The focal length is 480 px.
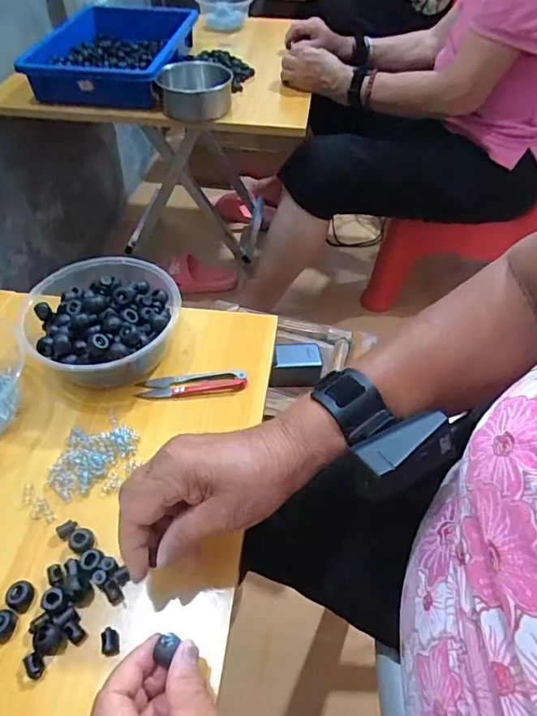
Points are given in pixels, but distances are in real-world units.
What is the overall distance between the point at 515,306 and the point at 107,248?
117.8cm

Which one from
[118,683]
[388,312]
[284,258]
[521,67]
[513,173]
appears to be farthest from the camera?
[388,312]

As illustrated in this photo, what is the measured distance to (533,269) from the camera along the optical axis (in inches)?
12.56

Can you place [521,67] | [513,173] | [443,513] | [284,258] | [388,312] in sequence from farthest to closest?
[388,312] > [284,258] > [513,173] > [521,67] > [443,513]

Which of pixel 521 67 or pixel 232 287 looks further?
pixel 232 287

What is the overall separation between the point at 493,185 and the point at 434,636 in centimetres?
86.2

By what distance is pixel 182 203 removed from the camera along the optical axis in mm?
1423

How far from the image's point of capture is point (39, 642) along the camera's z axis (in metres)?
0.307

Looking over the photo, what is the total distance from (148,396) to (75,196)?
2.947 ft

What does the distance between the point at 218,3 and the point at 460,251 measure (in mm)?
767

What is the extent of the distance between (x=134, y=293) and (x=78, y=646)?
28.2 centimetres

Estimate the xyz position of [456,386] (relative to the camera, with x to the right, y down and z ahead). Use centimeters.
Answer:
(12.8, 1.9, 32.7)

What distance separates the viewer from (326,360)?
856mm

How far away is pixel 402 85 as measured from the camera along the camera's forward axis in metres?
0.819

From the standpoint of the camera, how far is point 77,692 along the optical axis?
0.991ft

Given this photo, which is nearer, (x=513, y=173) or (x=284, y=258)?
(x=513, y=173)

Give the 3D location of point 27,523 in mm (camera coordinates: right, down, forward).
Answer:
(-183, 126, 365)

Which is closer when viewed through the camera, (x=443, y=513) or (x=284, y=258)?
(x=443, y=513)

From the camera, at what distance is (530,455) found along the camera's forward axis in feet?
0.671

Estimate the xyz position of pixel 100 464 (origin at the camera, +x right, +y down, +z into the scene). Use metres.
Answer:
(-0.138, 0.087, 0.394)

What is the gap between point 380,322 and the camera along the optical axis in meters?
1.216

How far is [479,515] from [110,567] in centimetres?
25.1

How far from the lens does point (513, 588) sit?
0.195 metres
